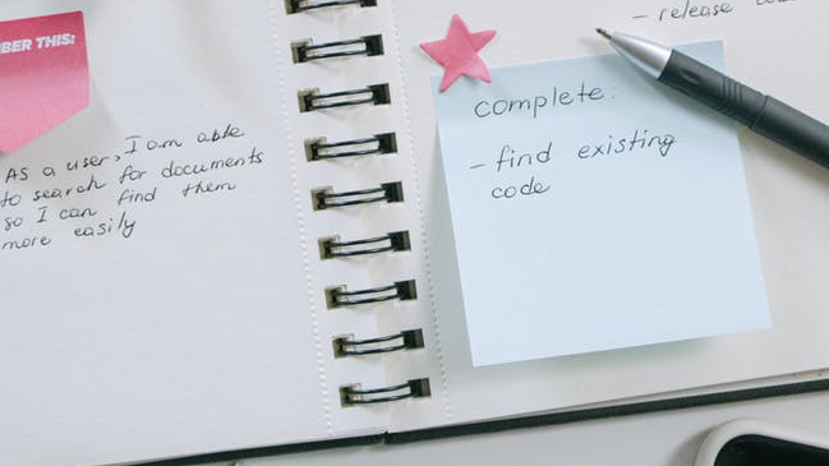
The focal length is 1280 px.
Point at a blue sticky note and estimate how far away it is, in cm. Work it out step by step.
Pixel: (594, 212)
Opposite edges: (438, 120), (765, 309)
Size in the image = √((765 - 438)² + (309 - 120)²) = 378 px
Physical size ≈ 9.6 cm
Distance = focal length · physical size / size in the image = 1280 · 9.6 / 378 = 32.5 cm
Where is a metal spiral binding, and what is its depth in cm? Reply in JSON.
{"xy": [344, 98], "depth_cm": 32.6}
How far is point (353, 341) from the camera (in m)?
0.33
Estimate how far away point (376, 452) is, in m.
0.34
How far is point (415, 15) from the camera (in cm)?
32.7
